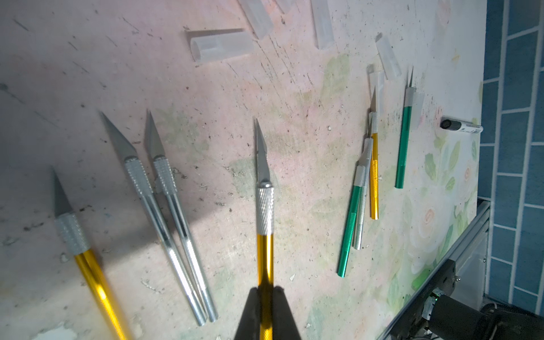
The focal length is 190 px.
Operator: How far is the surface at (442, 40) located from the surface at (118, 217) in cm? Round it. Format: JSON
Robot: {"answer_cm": 40}
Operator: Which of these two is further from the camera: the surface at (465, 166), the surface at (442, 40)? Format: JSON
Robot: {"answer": "surface at (465, 166)"}
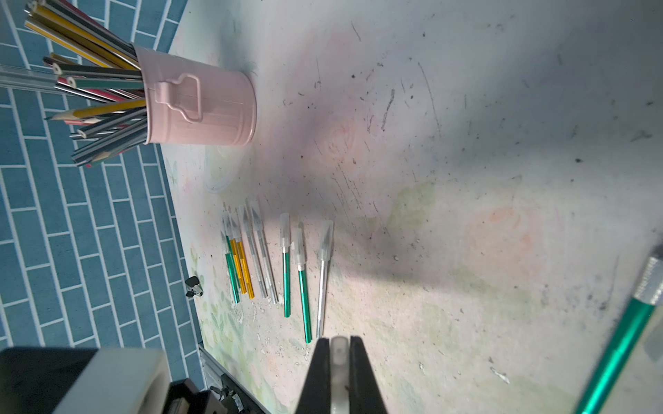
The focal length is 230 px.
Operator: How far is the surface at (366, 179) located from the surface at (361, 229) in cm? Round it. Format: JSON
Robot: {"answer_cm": 5}
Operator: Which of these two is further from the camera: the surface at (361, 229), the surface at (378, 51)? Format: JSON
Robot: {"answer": "surface at (361, 229)"}
